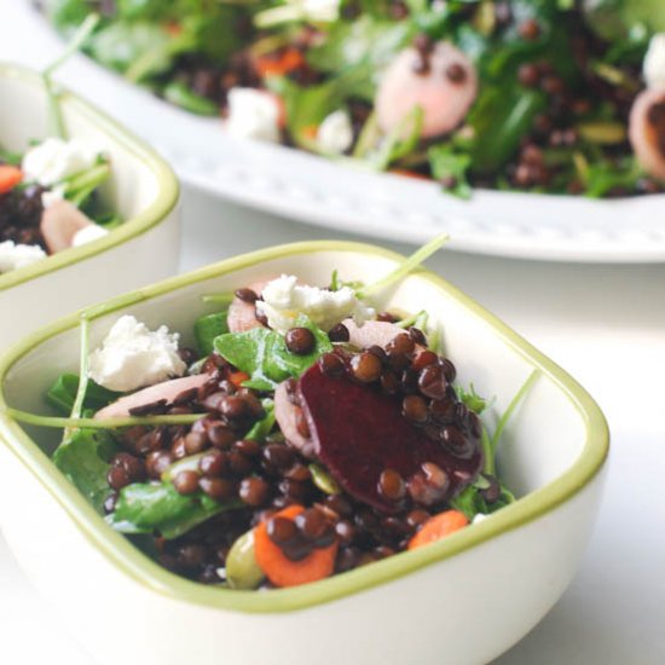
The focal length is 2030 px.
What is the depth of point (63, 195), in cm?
55.5
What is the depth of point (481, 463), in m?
0.441
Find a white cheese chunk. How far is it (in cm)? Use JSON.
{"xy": [308, 305], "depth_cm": 45.9}
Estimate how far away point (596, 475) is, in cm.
41.4
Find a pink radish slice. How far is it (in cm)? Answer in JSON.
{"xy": [151, 395], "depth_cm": 44.8}
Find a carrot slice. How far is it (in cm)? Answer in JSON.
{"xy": [284, 564], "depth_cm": 40.4}
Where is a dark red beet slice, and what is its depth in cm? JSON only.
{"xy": [374, 439], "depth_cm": 43.1}
